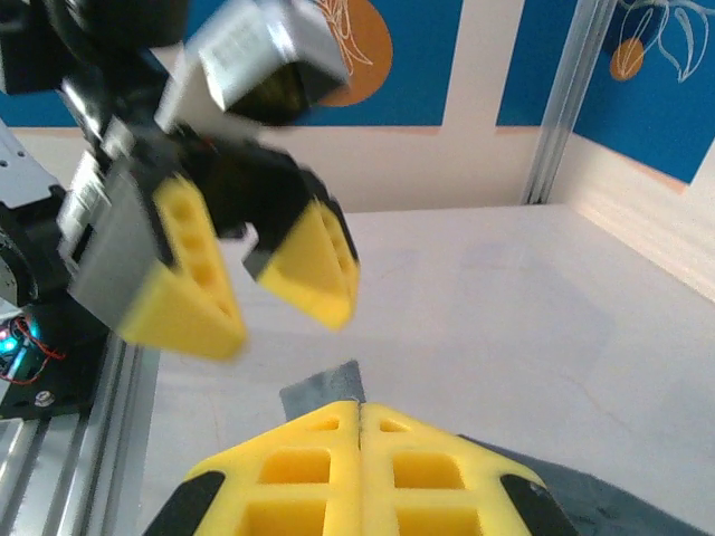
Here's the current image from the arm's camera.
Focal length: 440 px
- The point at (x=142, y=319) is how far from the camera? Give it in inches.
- Roughly 5.5 inches.
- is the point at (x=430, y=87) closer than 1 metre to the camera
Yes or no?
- Yes.
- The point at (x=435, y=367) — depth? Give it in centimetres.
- Roughly 44.8 centimetres.
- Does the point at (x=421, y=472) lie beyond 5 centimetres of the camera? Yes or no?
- Yes.
